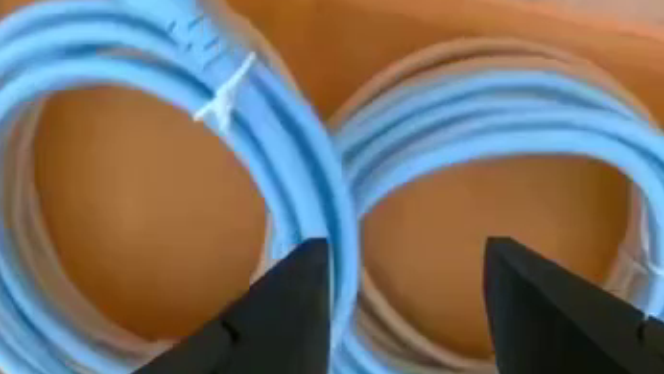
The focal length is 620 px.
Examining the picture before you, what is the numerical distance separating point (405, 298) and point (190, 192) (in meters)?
0.09

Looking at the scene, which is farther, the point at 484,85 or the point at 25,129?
the point at 25,129

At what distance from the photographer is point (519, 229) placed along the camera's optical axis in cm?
22.4

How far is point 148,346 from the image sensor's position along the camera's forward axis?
223mm

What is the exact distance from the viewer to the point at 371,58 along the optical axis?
210 millimetres

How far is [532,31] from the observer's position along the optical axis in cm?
20.6

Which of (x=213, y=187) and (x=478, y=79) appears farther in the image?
(x=213, y=187)

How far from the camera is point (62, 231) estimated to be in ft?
0.76

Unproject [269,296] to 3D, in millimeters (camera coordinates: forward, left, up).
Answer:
(82, 8, -14)

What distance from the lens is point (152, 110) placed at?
22.0 cm

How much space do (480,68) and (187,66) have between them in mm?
81

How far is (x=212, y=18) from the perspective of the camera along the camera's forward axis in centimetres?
14.5

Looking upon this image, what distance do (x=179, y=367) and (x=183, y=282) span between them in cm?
17.8

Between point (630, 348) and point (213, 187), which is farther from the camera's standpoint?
point (213, 187)

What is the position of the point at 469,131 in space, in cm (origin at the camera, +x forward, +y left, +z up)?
(17.0, -3.8, 1.5)

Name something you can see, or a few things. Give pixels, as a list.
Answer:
- blue USB cables (325, 210)

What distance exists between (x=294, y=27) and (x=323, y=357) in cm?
14.0

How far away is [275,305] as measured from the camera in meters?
0.08
